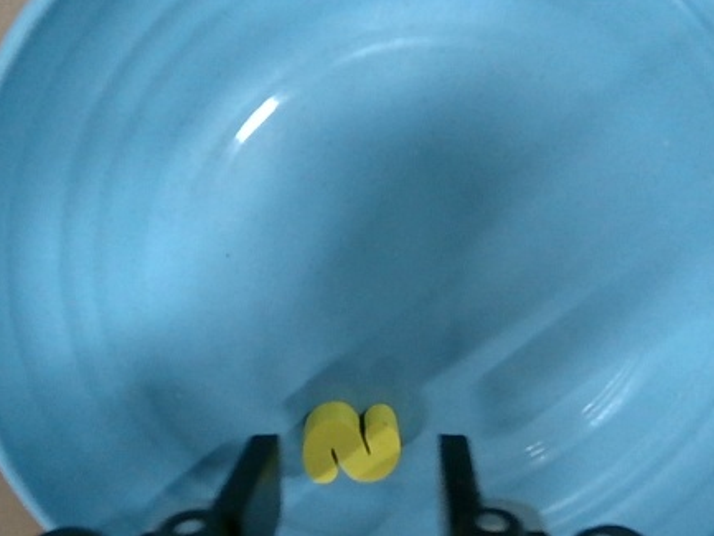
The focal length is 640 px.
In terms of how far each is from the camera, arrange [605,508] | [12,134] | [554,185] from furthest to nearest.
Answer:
[605,508]
[554,185]
[12,134]

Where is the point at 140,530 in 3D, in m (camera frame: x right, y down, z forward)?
(-0.050, 0.061, 0.155)

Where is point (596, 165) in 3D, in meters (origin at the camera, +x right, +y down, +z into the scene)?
(0.054, -0.023, 0.140)

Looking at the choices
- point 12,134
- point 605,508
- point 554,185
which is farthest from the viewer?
point 605,508

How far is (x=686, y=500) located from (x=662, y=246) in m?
0.069

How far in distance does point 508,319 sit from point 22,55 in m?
0.115

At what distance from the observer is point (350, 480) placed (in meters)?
0.166

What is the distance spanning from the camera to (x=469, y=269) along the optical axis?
149mm

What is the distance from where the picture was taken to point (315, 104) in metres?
0.133

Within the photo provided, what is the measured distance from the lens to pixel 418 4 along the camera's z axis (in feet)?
0.412

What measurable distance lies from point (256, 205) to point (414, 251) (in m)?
0.037

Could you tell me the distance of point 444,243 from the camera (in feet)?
0.482

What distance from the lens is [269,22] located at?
0.124m

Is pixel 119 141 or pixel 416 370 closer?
pixel 119 141

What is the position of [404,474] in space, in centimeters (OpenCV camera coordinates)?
(1.3, 5.3, 16.8)

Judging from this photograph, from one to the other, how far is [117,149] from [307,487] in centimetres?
9.4

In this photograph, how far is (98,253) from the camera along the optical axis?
0.452 feet

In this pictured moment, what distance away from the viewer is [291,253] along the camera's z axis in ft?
0.474

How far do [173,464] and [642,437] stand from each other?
0.388ft

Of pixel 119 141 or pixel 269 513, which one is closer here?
pixel 119 141

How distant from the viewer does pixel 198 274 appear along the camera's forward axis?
0.145 m
